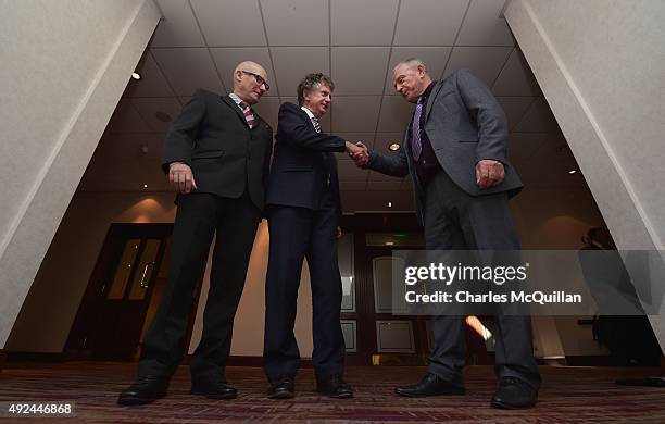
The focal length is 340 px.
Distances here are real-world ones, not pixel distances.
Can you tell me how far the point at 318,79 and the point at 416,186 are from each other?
733mm

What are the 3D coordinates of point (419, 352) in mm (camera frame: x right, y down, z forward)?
(1270, 2042, 4953)

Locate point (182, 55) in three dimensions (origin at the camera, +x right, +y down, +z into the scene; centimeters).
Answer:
(-129, -134, 294)

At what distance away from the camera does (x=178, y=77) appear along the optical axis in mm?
3174

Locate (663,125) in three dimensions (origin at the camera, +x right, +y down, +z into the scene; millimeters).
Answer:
(1346, -352, 1389)

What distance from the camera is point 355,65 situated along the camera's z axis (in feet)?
9.84

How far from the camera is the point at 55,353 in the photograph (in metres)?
4.45

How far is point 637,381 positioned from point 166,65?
4.03m

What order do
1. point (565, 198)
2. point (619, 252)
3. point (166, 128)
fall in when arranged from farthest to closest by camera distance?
1. point (565, 198)
2. point (166, 128)
3. point (619, 252)

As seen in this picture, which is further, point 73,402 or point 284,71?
point 284,71

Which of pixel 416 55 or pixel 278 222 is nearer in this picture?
pixel 278 222

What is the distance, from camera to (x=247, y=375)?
2.39 meters

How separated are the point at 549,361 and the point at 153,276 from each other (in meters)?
5.55

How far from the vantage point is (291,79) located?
10.3ft

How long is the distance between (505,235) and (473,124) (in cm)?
52

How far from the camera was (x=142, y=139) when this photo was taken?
4.18 meters

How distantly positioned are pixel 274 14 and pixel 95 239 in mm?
4563

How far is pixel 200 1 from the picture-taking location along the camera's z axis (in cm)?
250

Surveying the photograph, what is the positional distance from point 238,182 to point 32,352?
5050 mm

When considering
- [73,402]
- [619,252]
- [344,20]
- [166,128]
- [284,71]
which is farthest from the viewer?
[166,128]

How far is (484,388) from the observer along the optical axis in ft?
5.09

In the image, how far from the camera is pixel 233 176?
1.42m

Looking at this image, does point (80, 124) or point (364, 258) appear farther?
point (364, 258)
